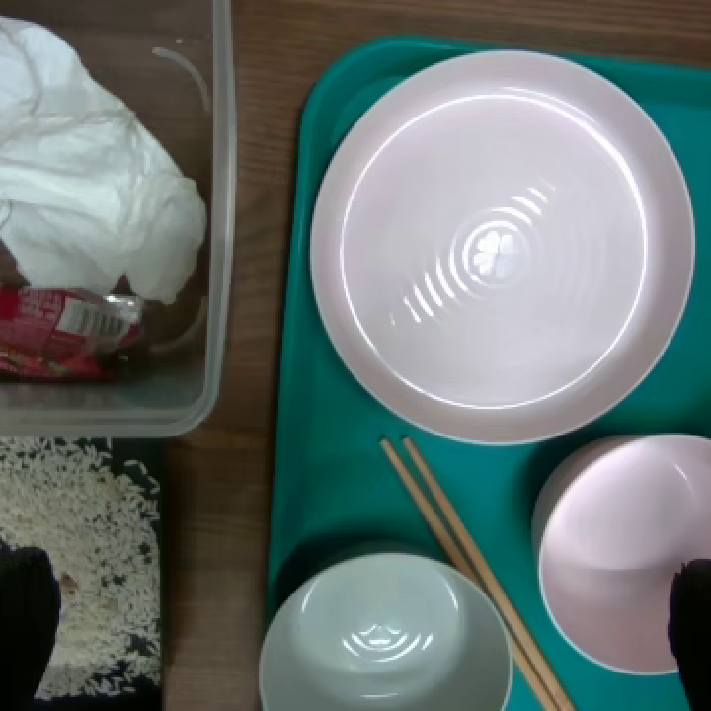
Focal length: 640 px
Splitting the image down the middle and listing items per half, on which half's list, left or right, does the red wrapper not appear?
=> right
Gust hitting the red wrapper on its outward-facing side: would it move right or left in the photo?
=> right
